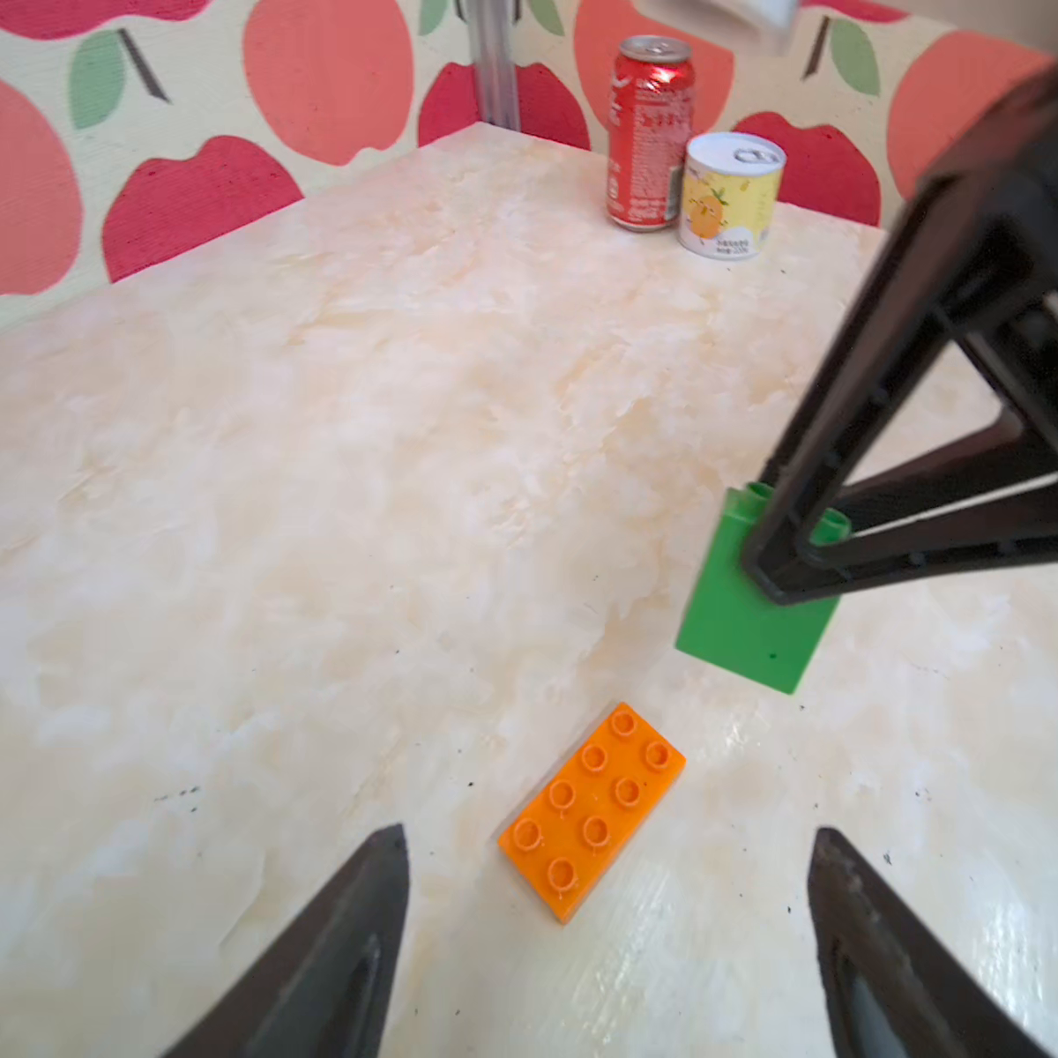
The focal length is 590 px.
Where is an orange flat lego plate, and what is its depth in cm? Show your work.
Pixel: (592, 812)
Edges: (553, 775), (627, 842)
Size in pixels = sqrt((627 - 553)^2 + (842 - 775)^2) = 100 px
Actual size ≈ 3.2 cm
Distance from the camera = focal length * actual size / size in pixels = 590 * 3.2 / 100 = 18.9 cm
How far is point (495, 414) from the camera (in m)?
0.350
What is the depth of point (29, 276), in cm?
42.7
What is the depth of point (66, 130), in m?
0.417
